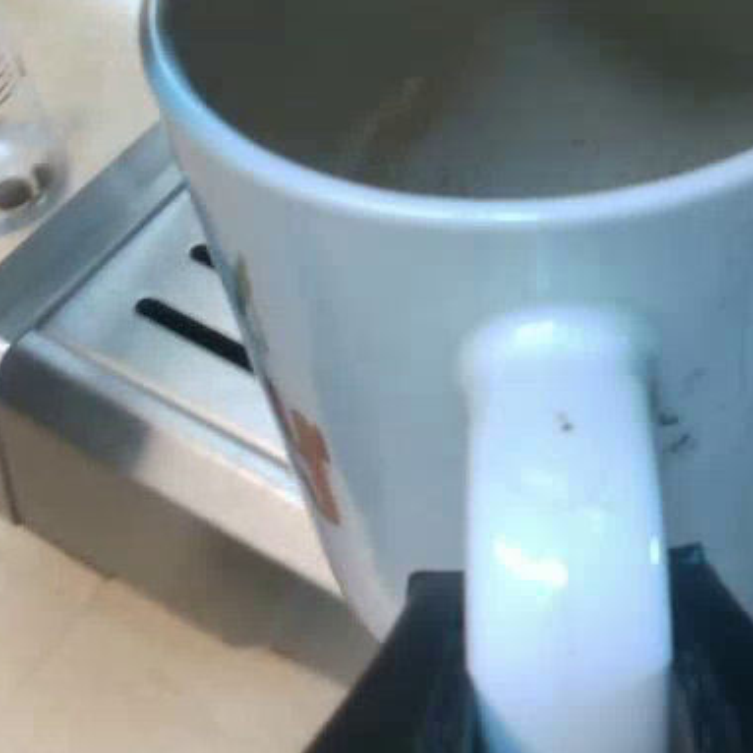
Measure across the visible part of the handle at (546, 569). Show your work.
Real size ≈ 1.5 cm
Edges: (468, 570), (664, 568)
Size in the image = √((664 − 468)² + (570 − 568)²) = 196 px
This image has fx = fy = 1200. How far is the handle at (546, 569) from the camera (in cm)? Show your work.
Distance from the camera = focal length × real size ÷ size in the image = 1200 × 1.5 ÷ 196 = 9.2 cm
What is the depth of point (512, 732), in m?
0.088
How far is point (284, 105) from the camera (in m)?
0.157
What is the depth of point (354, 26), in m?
0.163
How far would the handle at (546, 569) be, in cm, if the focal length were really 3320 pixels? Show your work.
Distance from the camera = focal length × real size ÷ size in the image = 3320 × 1.5 ÷ 196 = 25.4 cm
